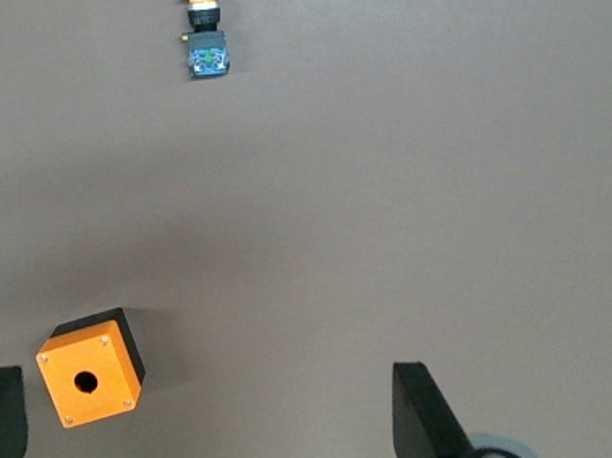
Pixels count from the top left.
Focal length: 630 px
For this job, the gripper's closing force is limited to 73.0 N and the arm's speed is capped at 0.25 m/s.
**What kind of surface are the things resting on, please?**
A plain grey, flat surface

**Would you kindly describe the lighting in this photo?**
The lighting is soft and somewhat dim, with faint shadows.

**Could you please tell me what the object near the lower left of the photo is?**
An orange and black box with a round hole

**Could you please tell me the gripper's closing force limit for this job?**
73.0 N

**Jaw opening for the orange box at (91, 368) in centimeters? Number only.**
8.1

